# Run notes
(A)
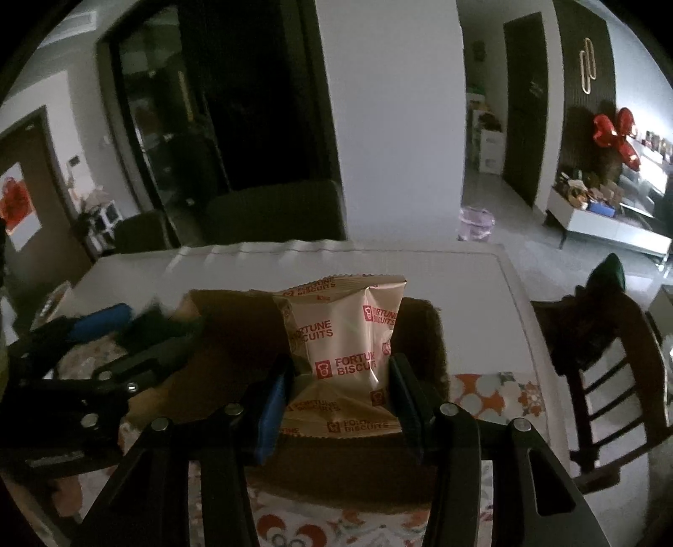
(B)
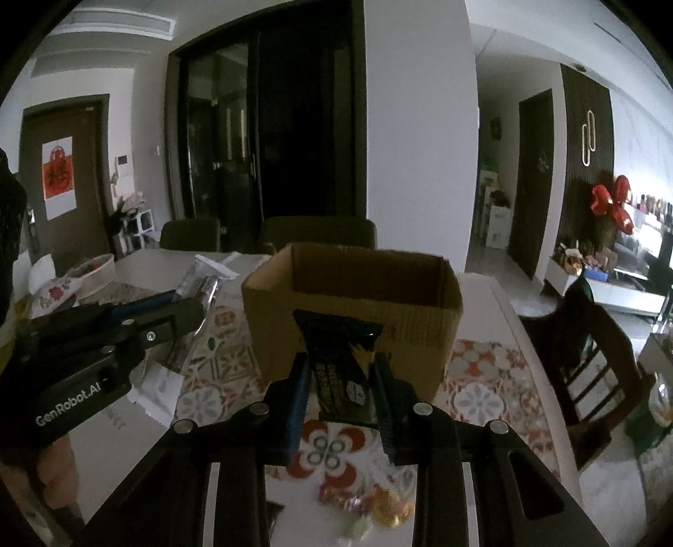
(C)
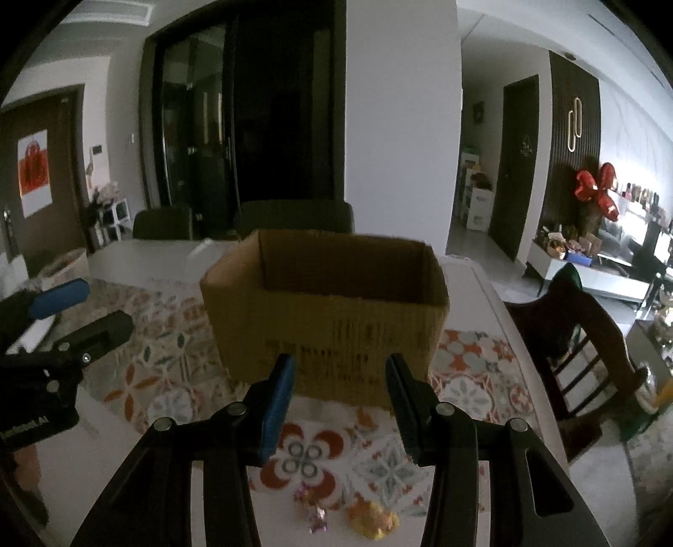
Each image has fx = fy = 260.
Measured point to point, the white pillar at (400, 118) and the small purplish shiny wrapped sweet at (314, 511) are 142.1 centimetres apart.
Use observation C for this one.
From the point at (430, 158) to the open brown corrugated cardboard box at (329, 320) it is 125.8 centimetres.
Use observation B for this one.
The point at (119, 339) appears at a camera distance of 6.9 centimetres.
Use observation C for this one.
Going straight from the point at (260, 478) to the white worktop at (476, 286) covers 52.4 centimetres.
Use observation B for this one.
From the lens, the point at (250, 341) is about 41.6 centimetres away.
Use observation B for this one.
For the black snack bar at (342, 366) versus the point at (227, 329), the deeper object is the point at (227, 329).
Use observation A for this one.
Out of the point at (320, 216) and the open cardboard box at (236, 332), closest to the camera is the open cardboard box at (236, 332).
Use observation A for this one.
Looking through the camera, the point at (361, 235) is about 140.5 centimetres away.
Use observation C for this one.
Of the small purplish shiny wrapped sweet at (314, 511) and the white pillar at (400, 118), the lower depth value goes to the small purplish shiny wrapped sweet.
